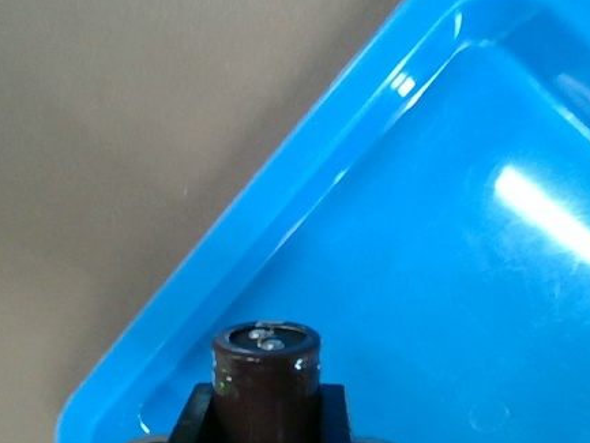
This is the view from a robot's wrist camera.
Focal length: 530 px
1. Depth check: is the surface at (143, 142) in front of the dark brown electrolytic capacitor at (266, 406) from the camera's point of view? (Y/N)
N.
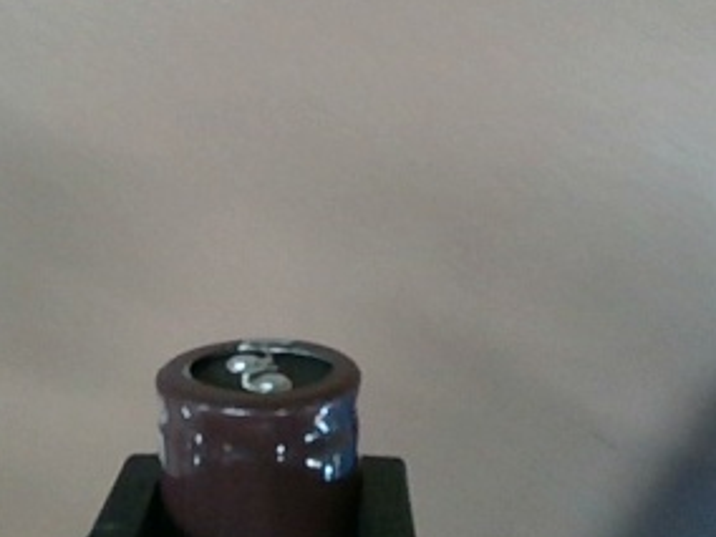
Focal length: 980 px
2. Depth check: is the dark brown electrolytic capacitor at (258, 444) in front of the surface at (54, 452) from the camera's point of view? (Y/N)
Y.
